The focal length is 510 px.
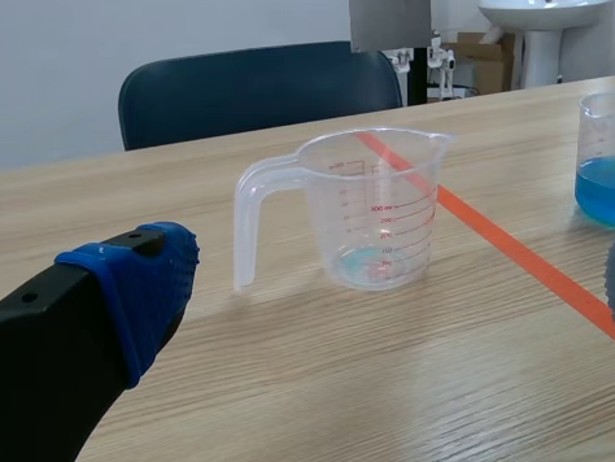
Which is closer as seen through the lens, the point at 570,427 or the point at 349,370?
the point at 570,427

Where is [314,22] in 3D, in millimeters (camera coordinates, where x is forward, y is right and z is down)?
(1613, 25, -646)

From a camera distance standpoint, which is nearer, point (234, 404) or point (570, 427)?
point (570, 427)

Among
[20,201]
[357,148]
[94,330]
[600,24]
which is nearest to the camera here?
[94,330]

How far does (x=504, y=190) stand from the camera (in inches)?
18.01

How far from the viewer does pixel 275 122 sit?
838 millimetres

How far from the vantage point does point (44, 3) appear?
1.274 m

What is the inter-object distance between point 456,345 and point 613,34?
2.443m

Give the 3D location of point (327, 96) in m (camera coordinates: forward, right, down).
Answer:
(0.846, 0.034, -0.219)

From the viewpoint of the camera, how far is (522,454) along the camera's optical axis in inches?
8.29

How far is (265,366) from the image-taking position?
28.1cm

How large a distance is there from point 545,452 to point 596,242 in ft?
0.680

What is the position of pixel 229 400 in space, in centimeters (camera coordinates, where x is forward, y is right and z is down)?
(26.2, -4.0, 8.7)

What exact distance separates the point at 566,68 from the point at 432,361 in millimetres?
2380

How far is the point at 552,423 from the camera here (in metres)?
0.223

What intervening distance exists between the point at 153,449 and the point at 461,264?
227 mm

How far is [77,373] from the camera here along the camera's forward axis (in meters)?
0.081

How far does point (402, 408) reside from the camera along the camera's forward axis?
0.798 feet

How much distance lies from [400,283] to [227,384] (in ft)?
0.420

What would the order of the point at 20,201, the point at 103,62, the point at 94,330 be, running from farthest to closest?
the point at 103,62
the point at 20,201
the point at 94,330

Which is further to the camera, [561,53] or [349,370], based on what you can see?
[561,53]

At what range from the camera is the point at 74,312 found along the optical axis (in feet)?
0.266

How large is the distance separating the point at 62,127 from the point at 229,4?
558 millimetres
